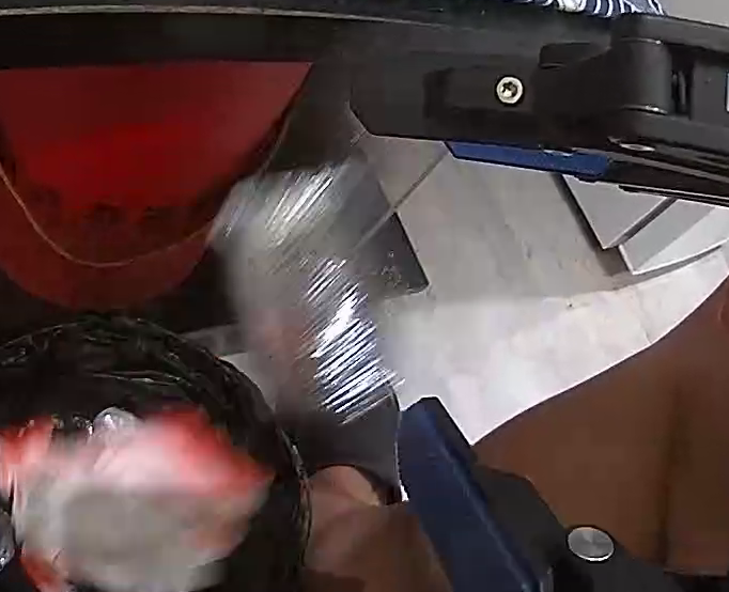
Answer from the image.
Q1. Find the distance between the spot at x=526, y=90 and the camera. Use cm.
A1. Its depth is about 11.8 cm.

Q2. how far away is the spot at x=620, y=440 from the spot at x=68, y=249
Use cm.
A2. I get 32.3 cm.

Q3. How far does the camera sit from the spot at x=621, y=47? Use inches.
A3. The camera is 3.6 in from the spot at x=621, y=47.

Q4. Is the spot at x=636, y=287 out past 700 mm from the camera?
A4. Yes.

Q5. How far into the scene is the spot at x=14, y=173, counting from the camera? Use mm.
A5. I'd say 348 mm.

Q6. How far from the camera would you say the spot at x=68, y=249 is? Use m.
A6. It's roughly 0.373 m from the lens.

